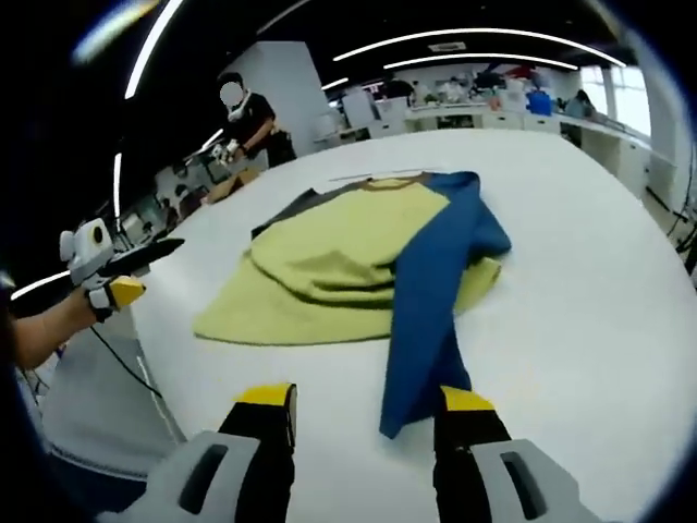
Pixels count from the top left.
The surface at (168, 361) lies at roughly 227 mm from the camera.
The estimated depth of the surface at (501, 423) from the camera is 62 mm.
The surface at (241, 250) has a depth from the camera of 395 mm.
The depth of the surface at (387, 467) is 99 mm.
The z-distance from the camera to the surface at (401, 356) is 134 mm.
Out of the surface at (233, 240) and the surface at (416, 378), closest to the camera is the surface at (416, 378).
The Euclidean distance from the surface at (241, 250) to the surface at (401, 356) measures 375 mm.
Measured in 3D, the distance from the surface at (387, 467) to the surface at (168, 361) is 312 mm.
